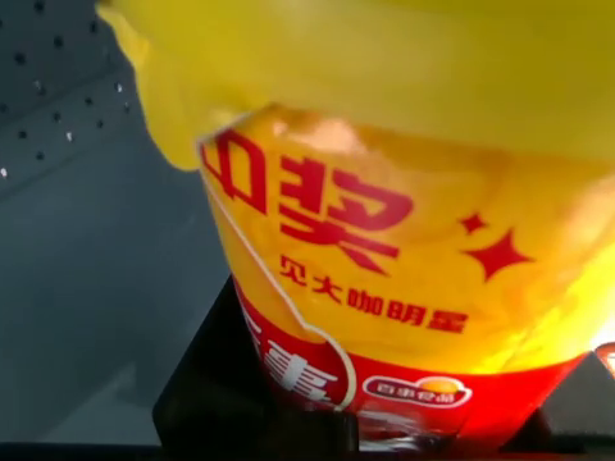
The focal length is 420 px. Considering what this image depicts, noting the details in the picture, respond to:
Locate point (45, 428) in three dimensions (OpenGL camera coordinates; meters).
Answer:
(-0.146, -0.111, -0.245)

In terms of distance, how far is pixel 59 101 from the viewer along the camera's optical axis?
0.29 meters

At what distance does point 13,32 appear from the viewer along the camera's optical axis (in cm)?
24.3

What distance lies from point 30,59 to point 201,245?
5.85 inches

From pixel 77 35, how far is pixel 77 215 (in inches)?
4.65

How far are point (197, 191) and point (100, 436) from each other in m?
0.17

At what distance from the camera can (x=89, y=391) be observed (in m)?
0.26

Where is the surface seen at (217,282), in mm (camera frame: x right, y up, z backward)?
(-62, -36, -298)

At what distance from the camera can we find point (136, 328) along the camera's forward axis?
277 mm

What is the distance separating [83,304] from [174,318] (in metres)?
0.06

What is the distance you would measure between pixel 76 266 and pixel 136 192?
0.07 metres

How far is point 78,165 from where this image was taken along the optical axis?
0.33 meters

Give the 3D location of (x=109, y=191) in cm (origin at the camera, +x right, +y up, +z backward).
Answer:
(-14.5, 2.9, -32.2)

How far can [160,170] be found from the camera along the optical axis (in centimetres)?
33.5

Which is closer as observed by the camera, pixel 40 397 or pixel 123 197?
pixel 40 397

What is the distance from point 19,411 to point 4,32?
0.684 feet

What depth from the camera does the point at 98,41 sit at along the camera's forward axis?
0.940 ft

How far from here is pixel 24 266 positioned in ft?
0.95

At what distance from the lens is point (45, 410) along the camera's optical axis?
0.25 metres

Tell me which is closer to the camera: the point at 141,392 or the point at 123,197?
the point at 141,392
